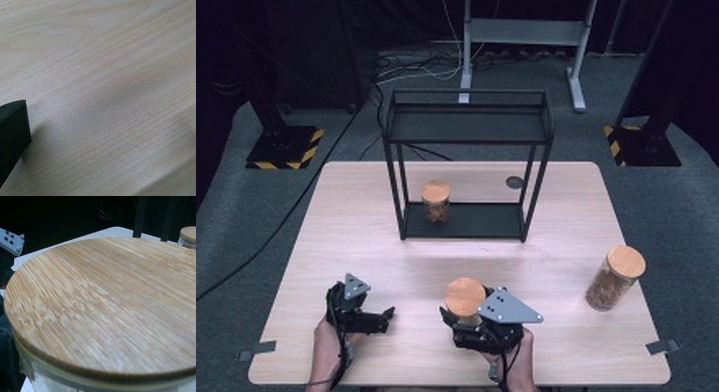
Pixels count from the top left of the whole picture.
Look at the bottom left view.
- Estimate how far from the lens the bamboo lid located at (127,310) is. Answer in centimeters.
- 7.1 cm
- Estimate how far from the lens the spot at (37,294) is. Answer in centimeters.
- 7.7 cm
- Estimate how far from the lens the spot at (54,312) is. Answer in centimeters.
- 6.9 cm
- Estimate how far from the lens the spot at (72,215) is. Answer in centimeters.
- 143.0 cm
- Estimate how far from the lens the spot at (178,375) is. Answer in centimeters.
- 5.3 cm
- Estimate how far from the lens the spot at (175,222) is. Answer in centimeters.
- 162.6 cm
